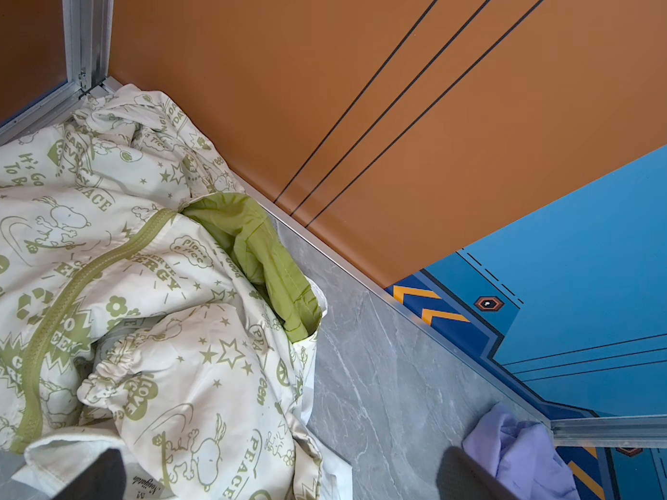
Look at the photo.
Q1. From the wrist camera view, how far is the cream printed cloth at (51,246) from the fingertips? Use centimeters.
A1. Around 31.8 centimeters to the cream printed cloth at (51,246).

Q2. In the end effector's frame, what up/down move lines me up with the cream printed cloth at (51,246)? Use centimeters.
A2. The up/down move of the end effector in its own frame that lines it up with the cream printed cloth at (51,246) is 2.1 centimeters down.

